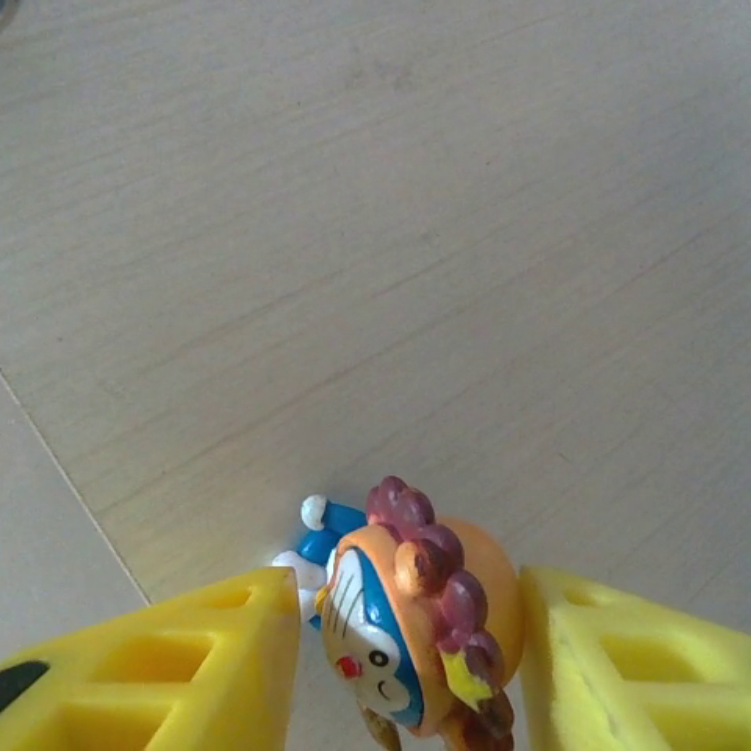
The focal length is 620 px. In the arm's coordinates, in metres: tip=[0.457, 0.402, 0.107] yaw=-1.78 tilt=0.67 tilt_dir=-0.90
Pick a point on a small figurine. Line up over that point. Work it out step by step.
Small figurine: pixel (406, 618)
Spot straight below the gripper: (407, 595)
Error right in the image ≈ -0.009 m
Error up in the image ≈ 0.002 m
Image right, in the arm's axes = (cos(yaw), sin(yaw)) = (cos(-1.78), sin(-1.78)) = (-0.208, -0.978)
Image up, in the arm's axes = (-sin(yaw), cos(yaw)) = (0.978, -0.208)
Move = error right * image right + error up * image up = -0.009 * (-0.208, -0.978) + 0.002 * (0.978, -0.208) = (0.004, 0.008) m
New position = tip + move = (0.457, 0.402) + (0.004, 0.008) = (0.461, 0.410) m
Length of the move = sqrt(0.004^2 + 0.008^2) = 0.009 m
Already lined up (within 0.02 m)? 0.009 < 0.02, so yes
